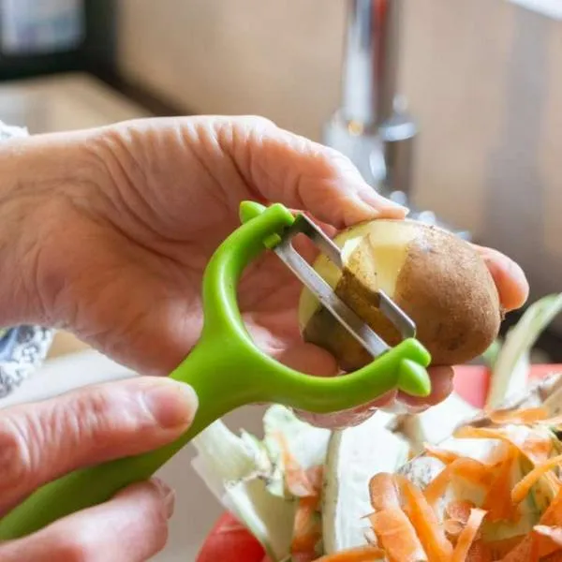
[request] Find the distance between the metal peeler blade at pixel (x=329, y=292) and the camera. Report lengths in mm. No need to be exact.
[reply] ~494 millimetres
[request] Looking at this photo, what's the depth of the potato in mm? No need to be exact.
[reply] ~495 millimetres
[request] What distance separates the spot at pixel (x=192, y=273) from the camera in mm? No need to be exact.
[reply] ~627 millimetres
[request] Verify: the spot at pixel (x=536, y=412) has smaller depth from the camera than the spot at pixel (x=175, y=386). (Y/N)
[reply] N
